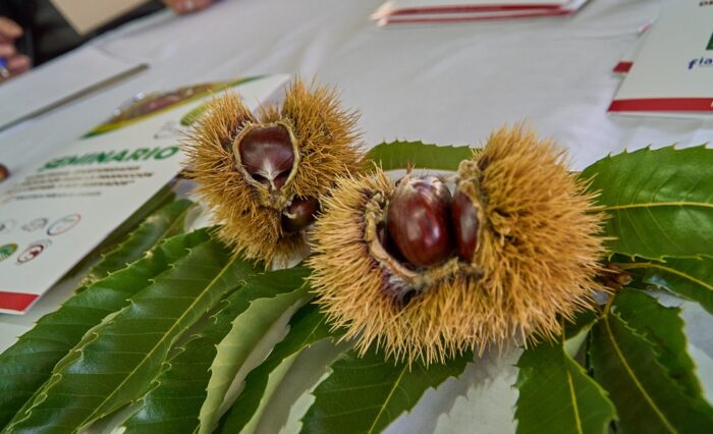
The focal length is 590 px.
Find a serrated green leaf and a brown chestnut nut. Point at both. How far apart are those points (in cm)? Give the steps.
Serrated green leaf: pixel (657, 201), depth: about 20.1 cm
Brown chestnut nut: pixel (421, 220), depth: about 18.7 cm
Offset across the image: about 8.2 cm
Depth offset = 20.1 - 18.7 = 1.4 cm
Total distance = sqrt(offset across the image^2 + depth offset^2) = sqrt(8.2^2 + 1.4^2) = 8.3 cm
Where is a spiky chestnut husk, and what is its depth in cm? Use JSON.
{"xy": [458, 290], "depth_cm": 18.6}
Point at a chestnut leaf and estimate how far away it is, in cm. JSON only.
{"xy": [417, 156], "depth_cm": 26.2}
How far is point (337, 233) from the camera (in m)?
0.202
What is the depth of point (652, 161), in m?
0.208
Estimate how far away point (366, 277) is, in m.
0.196
